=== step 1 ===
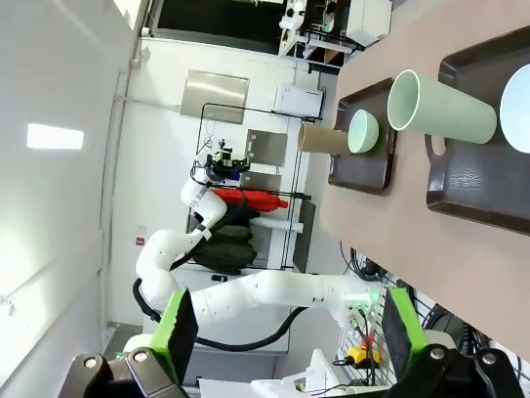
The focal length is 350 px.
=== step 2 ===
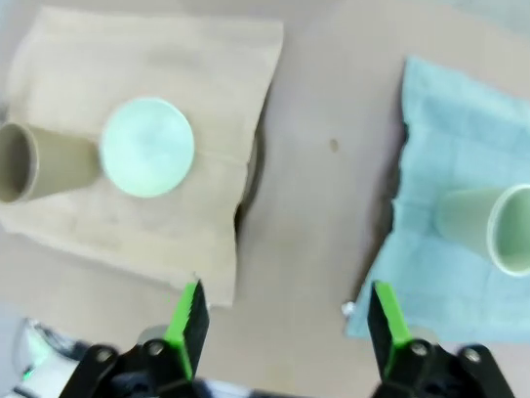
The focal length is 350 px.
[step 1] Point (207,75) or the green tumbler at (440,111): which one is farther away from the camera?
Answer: point (207,75)
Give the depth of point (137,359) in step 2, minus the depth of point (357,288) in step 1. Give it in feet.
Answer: -3.2
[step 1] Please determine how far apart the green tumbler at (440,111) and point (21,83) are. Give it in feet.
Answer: 7.6
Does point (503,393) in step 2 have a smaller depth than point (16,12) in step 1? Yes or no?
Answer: Yes.
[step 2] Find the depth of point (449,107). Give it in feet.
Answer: 1.3
